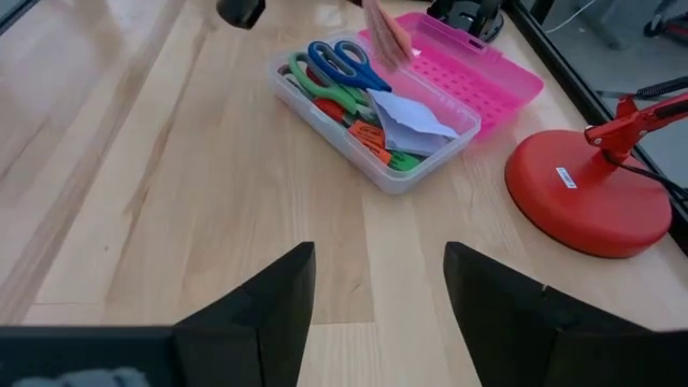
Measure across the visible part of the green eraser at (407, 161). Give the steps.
Real span ≈ 2.8 cm
Edge pixels: (389, 161), (419, 161)
Span in pixels = 419 − 389 = 30 px
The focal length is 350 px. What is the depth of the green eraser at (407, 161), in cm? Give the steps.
Distance from the camera = focal length × real span / span in pixels = 350 × 2.8 / 30 = 32.7 cm
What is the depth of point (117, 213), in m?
0.281
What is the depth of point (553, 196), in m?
0.310
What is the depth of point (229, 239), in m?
0.278
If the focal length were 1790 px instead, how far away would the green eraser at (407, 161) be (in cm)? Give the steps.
Distance from the camera = focal length × real span / span in pixels = 1790 × 2.8 / 30 = 167.1 cm
